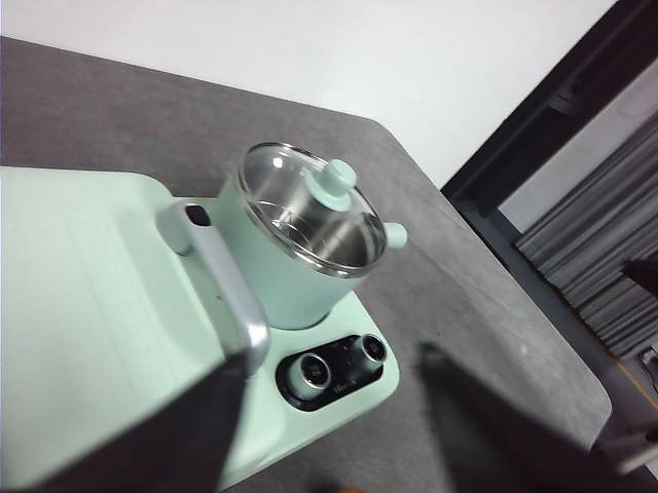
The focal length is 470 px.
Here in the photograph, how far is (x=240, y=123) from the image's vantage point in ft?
2.42

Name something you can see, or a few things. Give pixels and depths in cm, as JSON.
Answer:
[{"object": "mint-green appliance", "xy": [83, 308], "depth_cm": 28.8}, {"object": "bench", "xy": [483, 308], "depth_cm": 80.1}]

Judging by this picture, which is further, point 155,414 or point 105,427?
point 105,427

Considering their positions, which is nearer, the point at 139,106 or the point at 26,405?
the point at 26,405

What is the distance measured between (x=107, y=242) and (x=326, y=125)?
66.6cm

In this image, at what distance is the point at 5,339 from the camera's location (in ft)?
0.83

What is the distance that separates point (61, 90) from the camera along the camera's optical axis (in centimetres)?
54.7

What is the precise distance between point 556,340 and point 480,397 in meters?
0.90

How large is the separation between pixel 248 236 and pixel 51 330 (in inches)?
5.81

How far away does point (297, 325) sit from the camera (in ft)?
1.40

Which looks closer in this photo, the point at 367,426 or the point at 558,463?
the point at 558,463

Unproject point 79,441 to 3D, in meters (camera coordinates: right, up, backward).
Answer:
(-0.132, -0.100, -0.241)

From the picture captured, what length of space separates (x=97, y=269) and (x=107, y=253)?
1.7cm

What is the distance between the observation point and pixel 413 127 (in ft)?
4.17

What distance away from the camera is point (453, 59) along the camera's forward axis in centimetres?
111.9

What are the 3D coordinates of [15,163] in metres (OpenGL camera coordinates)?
(-0.302, 0.078, -0.441)

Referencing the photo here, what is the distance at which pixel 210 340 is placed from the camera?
32.5 centimetres

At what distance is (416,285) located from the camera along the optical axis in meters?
0.73
